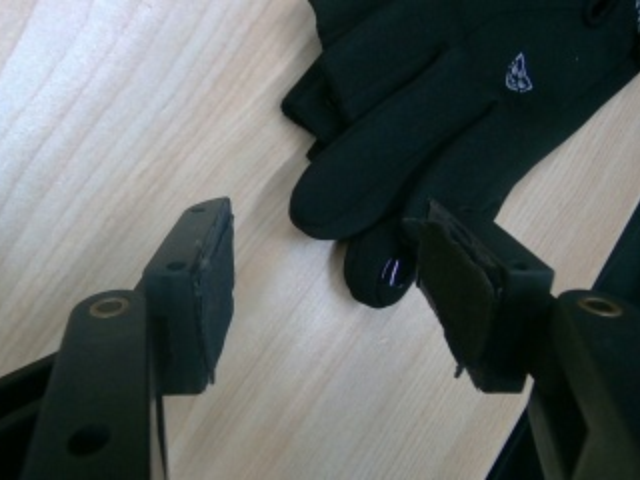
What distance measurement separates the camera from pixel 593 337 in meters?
0.066

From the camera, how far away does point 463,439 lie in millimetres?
183

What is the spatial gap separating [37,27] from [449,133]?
0.154m

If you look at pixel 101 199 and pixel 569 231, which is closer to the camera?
pixel 101 199

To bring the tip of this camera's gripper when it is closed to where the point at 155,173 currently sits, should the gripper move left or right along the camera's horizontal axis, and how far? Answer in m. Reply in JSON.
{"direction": "left", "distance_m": 0.059}

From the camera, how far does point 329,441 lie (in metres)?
0.167

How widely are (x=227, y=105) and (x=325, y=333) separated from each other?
0.310 feet

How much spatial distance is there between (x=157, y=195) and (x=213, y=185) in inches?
0.80

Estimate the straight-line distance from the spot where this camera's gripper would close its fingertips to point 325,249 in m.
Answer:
0.063

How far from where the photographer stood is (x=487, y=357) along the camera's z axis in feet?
0.266

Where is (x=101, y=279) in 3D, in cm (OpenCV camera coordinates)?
(-7.6, 1.3, 14.6)

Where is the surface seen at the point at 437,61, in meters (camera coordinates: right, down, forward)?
(0.045, -0.070, 0.171)

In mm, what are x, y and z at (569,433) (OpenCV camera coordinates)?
(38, 29, 67)

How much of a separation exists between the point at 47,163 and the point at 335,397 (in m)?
0.134

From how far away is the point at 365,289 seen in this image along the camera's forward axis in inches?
6.38

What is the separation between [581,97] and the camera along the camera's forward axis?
19.8 centimetres

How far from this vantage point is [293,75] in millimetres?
169

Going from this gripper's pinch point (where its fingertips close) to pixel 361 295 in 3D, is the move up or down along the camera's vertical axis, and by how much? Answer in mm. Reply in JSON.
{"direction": "down", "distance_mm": 25}

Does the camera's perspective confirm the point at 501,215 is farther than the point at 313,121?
Yes

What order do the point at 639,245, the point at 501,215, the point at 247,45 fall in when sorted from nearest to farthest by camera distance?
the point at 247,45, the point at 501,215, the point at 639,245

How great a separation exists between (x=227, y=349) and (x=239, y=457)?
4.0 cm

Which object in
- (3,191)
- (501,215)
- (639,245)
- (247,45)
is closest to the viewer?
(3,191)

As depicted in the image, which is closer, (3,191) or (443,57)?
(3,191)

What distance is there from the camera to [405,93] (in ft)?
0.541

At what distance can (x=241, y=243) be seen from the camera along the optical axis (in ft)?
0.527

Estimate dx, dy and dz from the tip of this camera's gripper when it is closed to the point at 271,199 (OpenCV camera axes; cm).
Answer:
(-1.8, -1.1, 5.7)

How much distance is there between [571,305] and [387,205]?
0.097 m
